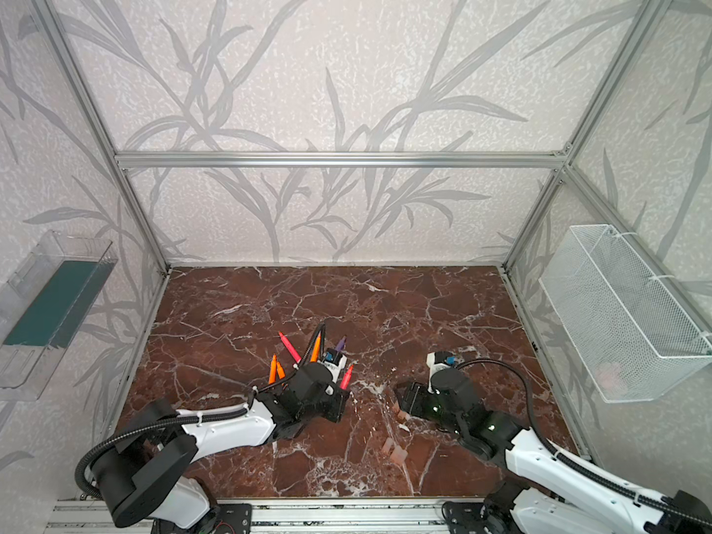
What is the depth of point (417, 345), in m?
1.038
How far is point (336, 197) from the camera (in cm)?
108.9
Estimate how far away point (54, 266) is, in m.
0.779
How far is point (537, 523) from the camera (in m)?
0.599
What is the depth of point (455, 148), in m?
0.972
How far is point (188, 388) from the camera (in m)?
0.953
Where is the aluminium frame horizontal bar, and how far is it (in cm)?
(123, 160), 95.4 cm
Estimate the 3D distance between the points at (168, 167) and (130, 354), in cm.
55.1
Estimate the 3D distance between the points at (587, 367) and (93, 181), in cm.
122.5
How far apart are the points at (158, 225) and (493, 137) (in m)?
1.001
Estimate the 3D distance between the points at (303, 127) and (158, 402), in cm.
74.1
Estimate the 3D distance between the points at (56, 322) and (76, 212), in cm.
35.5
